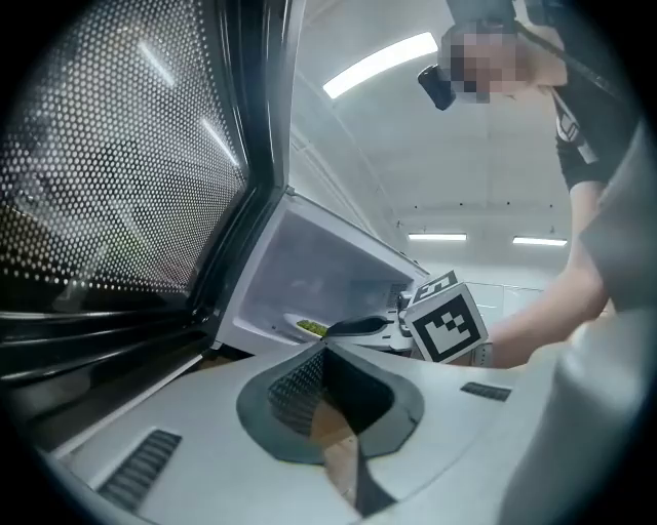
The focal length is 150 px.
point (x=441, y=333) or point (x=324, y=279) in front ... point (x=441, y=333)
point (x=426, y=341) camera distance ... 0.12 m
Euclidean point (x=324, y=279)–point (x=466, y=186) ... 3.70 m
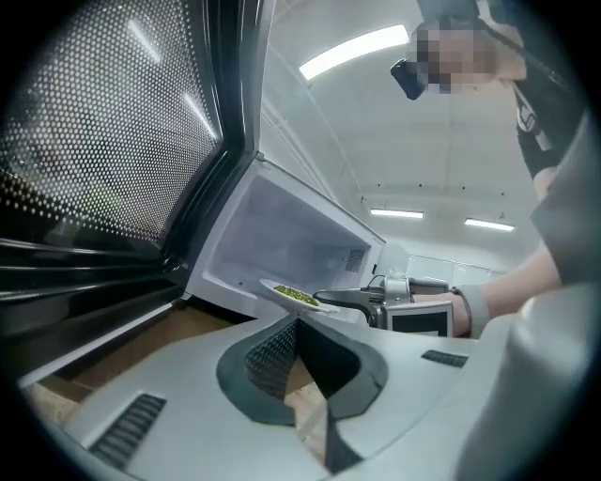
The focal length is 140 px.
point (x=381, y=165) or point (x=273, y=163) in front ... point (x=273, y=163)
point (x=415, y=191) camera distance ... 2.91 m
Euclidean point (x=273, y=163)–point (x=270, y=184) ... 0.04 m
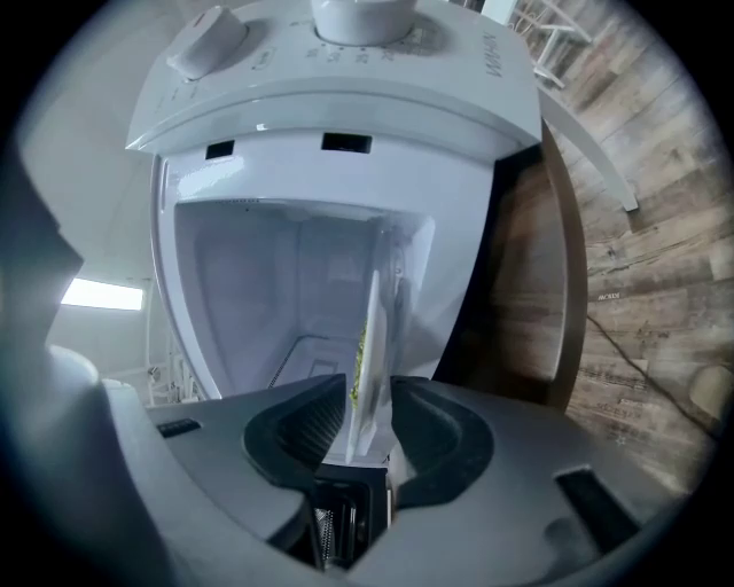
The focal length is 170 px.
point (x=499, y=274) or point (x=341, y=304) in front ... point (x=499, y=274)
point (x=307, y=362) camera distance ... 0.36 m
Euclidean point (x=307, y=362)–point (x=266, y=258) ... 0.24 m
